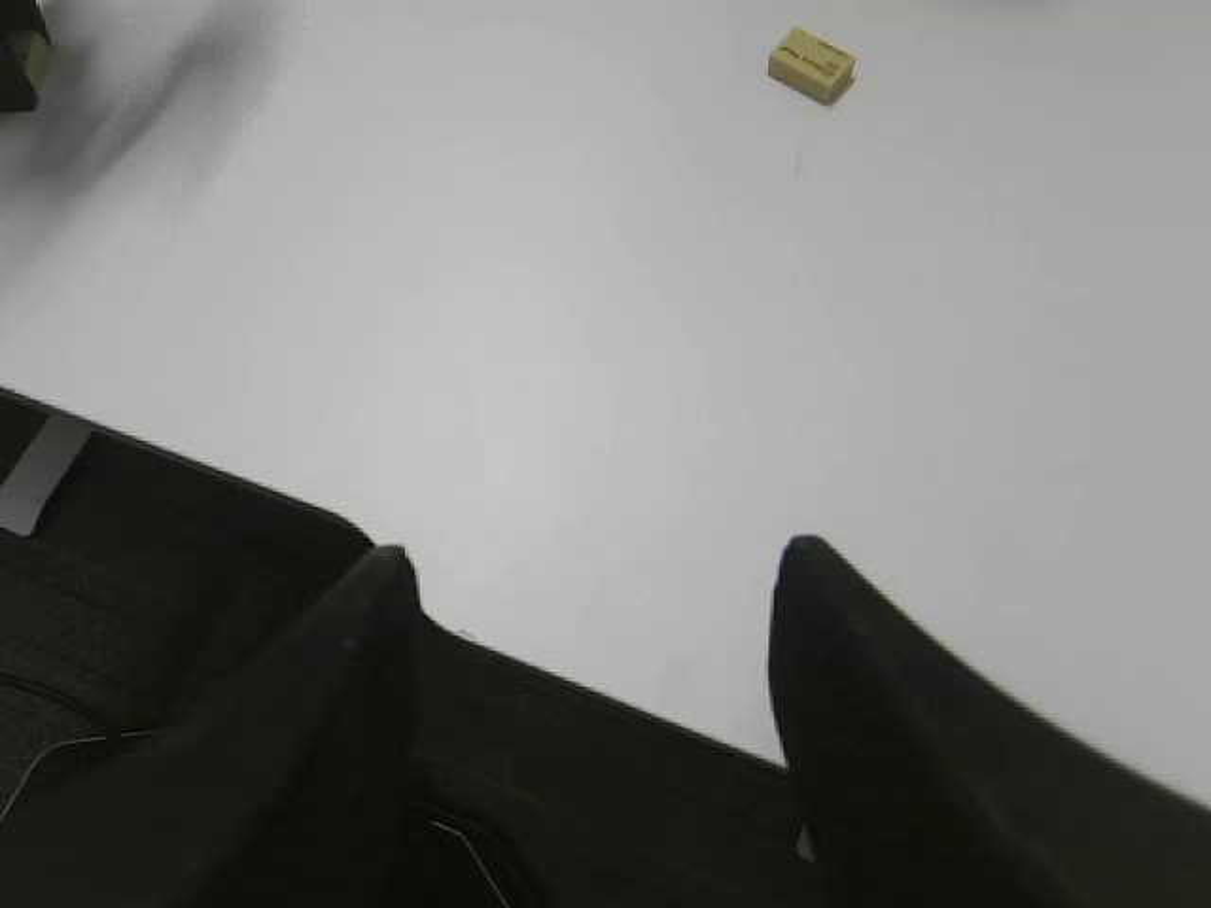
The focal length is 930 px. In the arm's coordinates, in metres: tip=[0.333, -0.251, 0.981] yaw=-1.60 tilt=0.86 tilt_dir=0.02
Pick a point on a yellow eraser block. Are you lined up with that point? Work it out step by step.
Yellow eraser block: at (805, 61)
Spot straight below the gripper: (646, 813)
Gap right in the picture ≈ 0.082 m
Gap up in the picture ≈ 0.275 m
Picture right, in the arm's axes = (cos(yaw), sin(yaw)) = (cos(-1.60), sin(-1.60)) = (-0.029, -1.000)
Picture up, in the arm's axes = (-sin(yaw), cos(yaw)) = (1.000, -0.029)
Move = gap right × picture right + gap up × picture up = 0.082 × (-0.029, -1.000) + 0.275 × (1.000, -0.029) = (0.273, -0.090) m
Goal = tip + move = (0.333, -0.251) + (0.273, -0.090) = (0.606, -0.341) m
Length of the move = √(0.273² + (-0.090)²) = 0.287 m
Lined up (within 0.02 m)? 0.287 ≥ 0.02, so no
